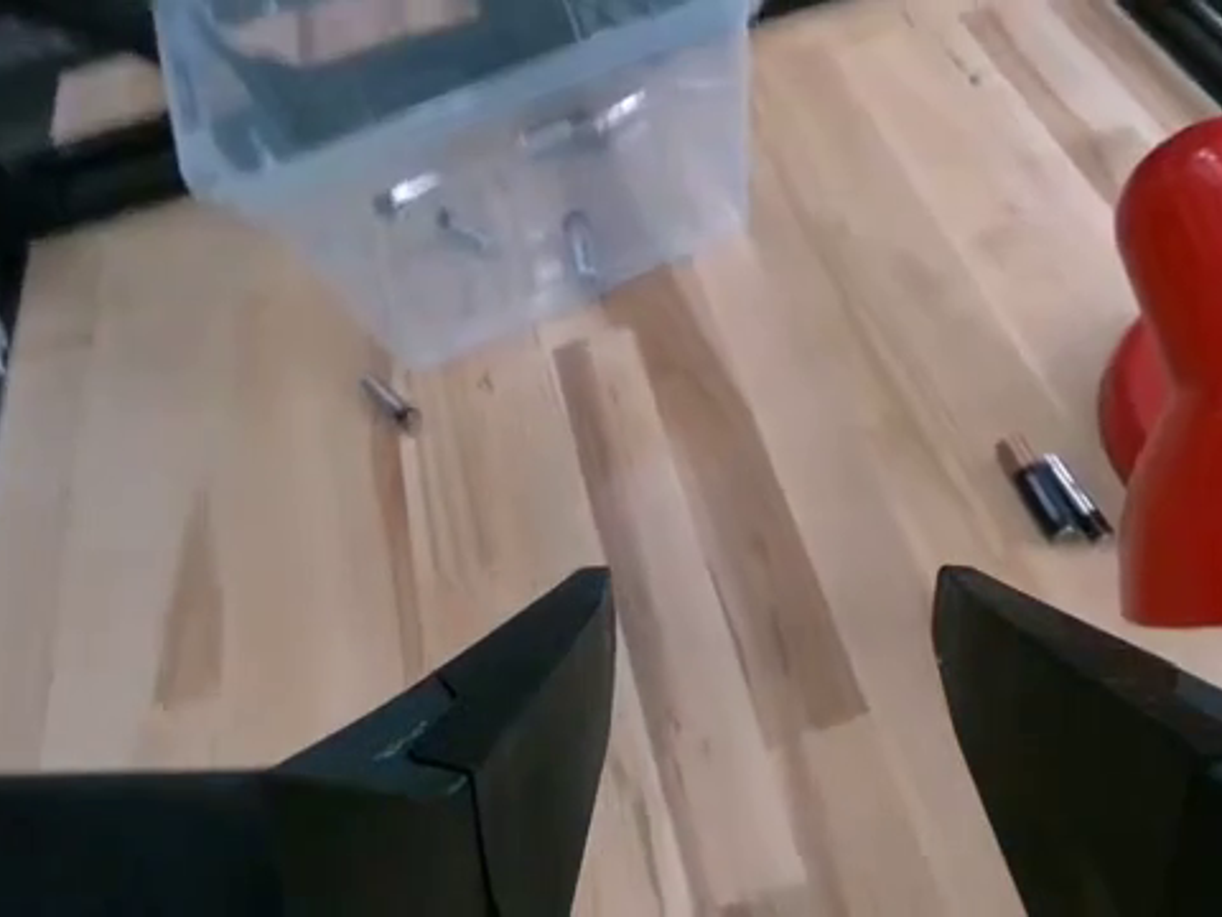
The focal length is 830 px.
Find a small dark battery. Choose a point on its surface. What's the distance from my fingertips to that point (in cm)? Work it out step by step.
Where the fingertips would meet: at (786, 600), depth ≈ 10.9 cm
Small dark battery: at (1029, 472), depth ≈ 36.4 cm
Forward = object depth − fingertip depth = 36.4 − 10.9 = 25.5 cm
Right of the fingertips ≈ 13.2 cm
Down from the fingertips ≈ -1.3 cm
Straight-line distance = √(forward² + right² + down²) = √(25.5² + 13.2² + (-1.3)²) = 28.7 cm
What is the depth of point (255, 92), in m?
0.429
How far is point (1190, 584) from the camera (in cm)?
21.3
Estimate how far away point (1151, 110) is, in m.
0.476
